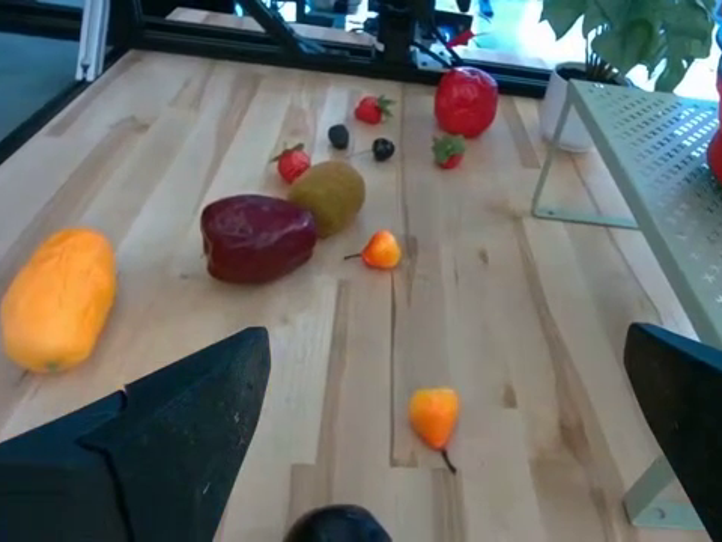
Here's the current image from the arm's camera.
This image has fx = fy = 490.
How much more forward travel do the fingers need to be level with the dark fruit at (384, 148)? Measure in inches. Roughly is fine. About 18 in
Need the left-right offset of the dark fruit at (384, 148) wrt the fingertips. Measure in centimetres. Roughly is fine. Left 4 cm
